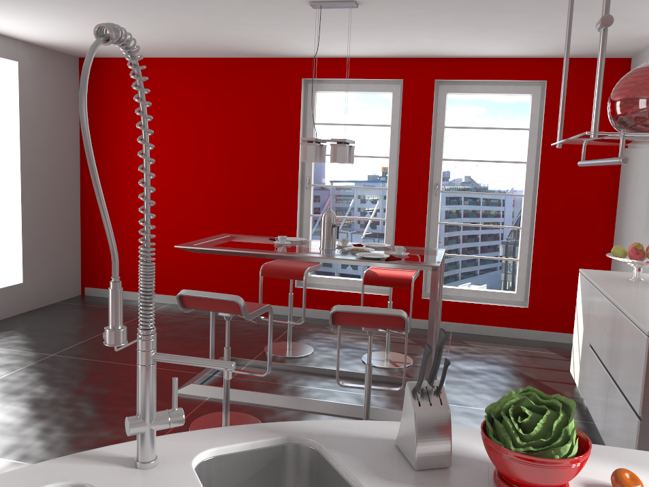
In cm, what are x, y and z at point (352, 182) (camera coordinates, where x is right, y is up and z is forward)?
(28, 62, 608)

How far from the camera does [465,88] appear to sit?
5702mm

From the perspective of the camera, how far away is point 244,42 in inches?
209

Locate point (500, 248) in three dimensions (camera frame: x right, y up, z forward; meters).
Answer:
(1.70, -0.05, 5.81)

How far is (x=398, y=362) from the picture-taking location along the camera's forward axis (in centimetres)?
486

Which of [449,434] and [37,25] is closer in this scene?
[449,434]

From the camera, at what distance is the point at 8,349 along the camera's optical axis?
4.84 metres

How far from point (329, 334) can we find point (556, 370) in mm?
1997

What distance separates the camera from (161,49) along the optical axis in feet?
19.1

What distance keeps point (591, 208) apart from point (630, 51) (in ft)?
4.48

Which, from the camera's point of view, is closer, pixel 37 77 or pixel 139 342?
pixel 139 342

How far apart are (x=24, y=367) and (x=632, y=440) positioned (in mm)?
3989

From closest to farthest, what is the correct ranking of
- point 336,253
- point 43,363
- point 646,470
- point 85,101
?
point 85,101, point 646,470, point 336,253, point 43,363

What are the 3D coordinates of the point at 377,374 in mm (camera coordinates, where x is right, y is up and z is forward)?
(391, -961, 4442)

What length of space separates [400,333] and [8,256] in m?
3.93

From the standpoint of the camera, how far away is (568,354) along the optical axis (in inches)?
208

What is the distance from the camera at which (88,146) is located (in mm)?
1066

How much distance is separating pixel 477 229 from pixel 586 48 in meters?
1.85

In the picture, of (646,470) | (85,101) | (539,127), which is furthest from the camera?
(539,127)

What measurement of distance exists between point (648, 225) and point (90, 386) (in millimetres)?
4187

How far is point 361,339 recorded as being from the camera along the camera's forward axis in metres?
5.49

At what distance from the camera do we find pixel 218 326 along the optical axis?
575 cm

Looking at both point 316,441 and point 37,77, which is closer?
point 316,441
